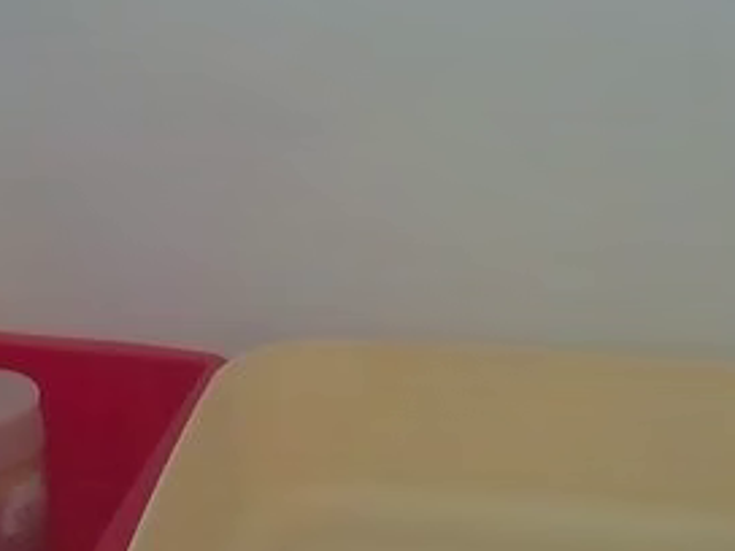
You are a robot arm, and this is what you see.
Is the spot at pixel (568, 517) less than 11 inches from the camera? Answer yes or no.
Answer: no
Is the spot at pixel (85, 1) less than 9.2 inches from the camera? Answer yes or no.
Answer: no
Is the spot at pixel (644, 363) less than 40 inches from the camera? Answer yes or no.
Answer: yes
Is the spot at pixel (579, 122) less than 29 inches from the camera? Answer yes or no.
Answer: yes
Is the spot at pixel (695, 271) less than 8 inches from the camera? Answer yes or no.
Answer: no
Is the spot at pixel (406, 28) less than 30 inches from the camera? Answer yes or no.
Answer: yes
